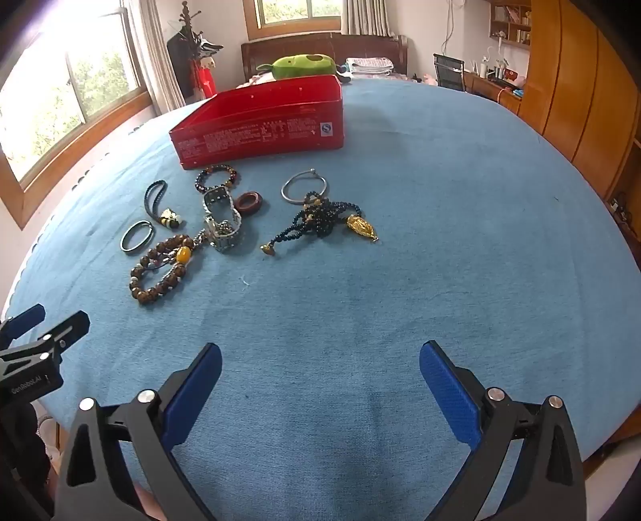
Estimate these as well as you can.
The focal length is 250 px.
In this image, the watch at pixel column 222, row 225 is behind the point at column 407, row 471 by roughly 10.9 cm.
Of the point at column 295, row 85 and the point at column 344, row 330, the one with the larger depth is the point at column 295, row 85.
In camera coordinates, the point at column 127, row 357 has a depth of 15.0 cm.
